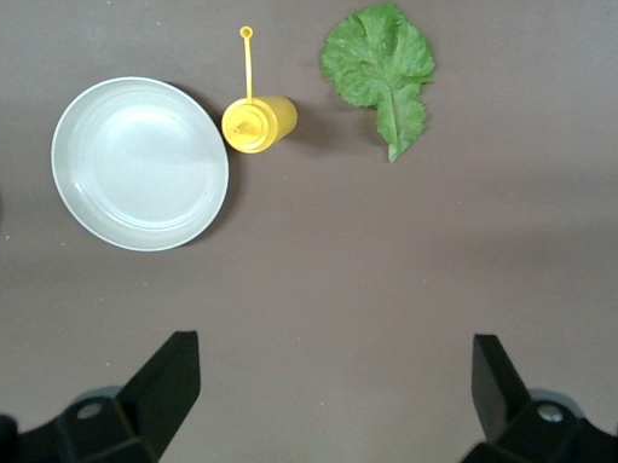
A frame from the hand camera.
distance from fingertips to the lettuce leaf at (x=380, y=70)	0.39 meters
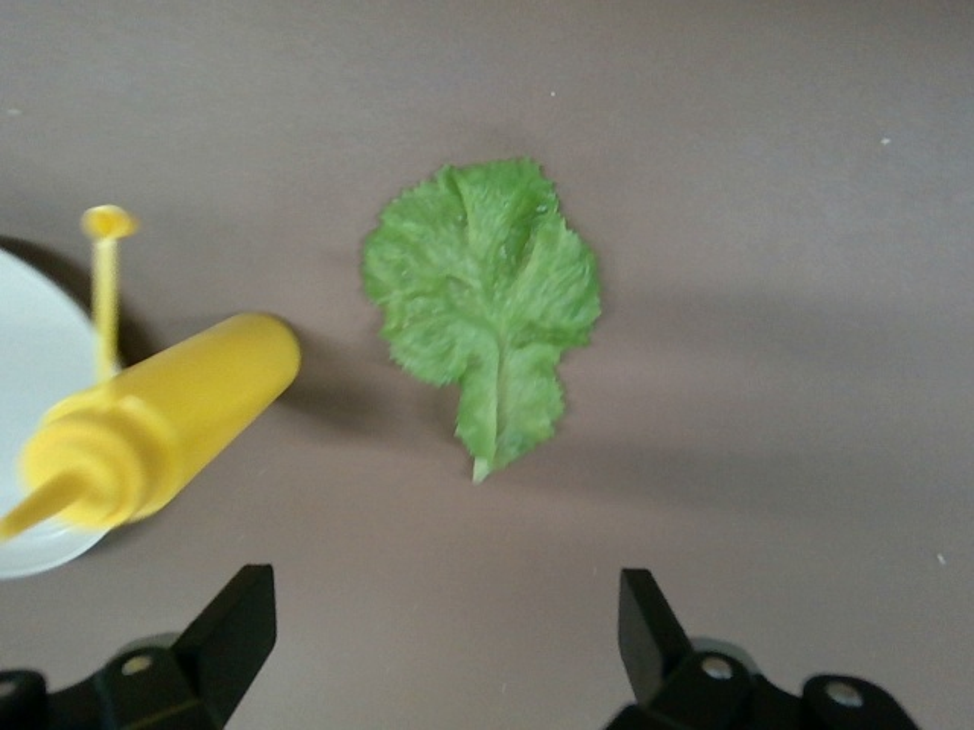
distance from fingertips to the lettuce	0.16 meters
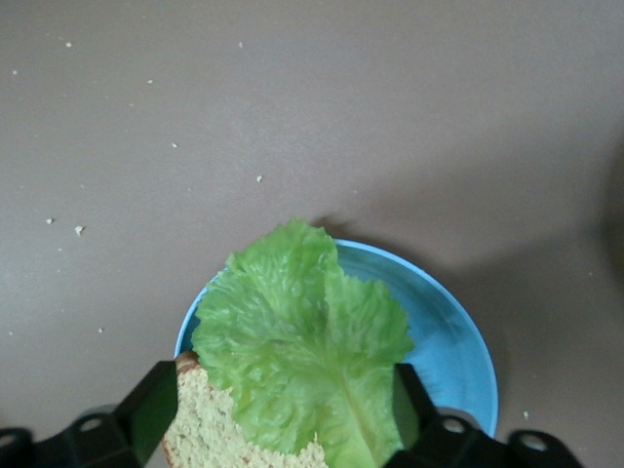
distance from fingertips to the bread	0.08 meters
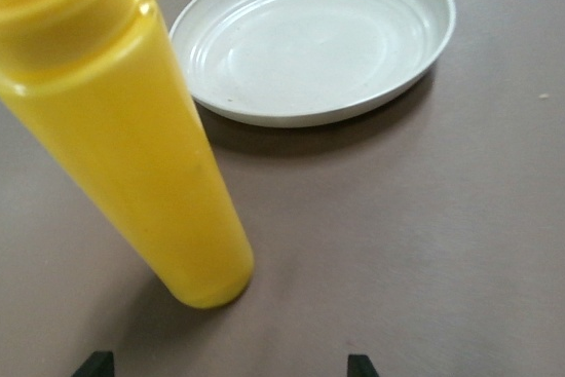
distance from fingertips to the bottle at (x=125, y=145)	0.10 meters
